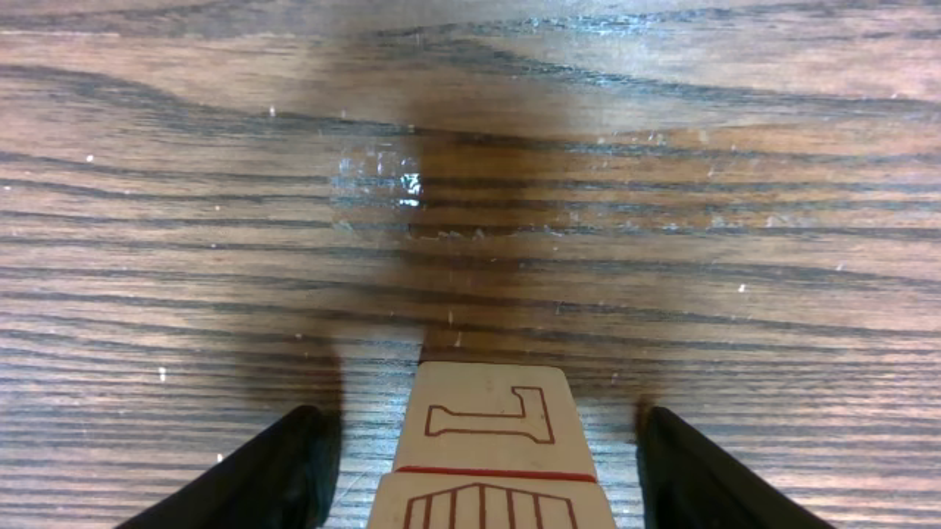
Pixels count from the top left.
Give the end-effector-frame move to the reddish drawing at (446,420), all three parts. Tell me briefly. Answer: 0.3cm left, 1.5cm up and 1.1cm back.
